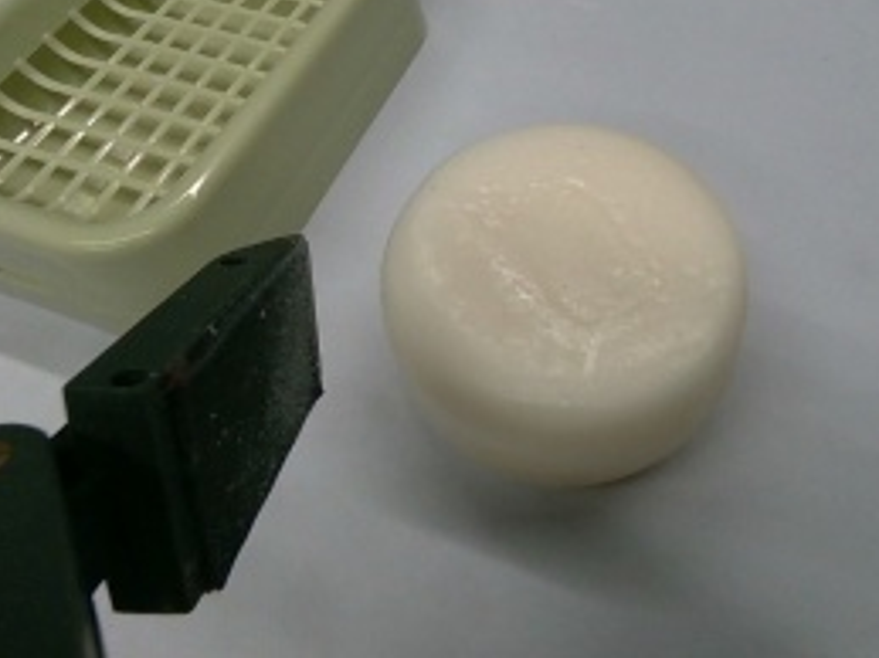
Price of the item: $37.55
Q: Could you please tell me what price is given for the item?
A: The price given for the item is $37.55.
Q: Which sits further from the lens, the green soap dish @ [137, 76] or the soap bar @ [565, 303]?
A: The green soap dish
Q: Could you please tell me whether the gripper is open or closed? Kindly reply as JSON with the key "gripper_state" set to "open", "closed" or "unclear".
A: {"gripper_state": "unclear"}
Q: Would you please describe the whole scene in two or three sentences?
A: A smooth, round, cream-coloured object resembling a bar of soap rests on a plain, pale surface. A light green plastic dish with a grid inside is partly visible at the upper left. A dark gripper finger reaches in from the lower left and is not touching the round object.
Q: will need to grip the soap bar @ [565, 303], how wide is it
A: Around 6.1 cm
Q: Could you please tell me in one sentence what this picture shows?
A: The picture shows a round, cream-coloured object that looks like a bar of soap on a pale surface, with part of a light green dish with a grid and a dark gripper finger nearby.
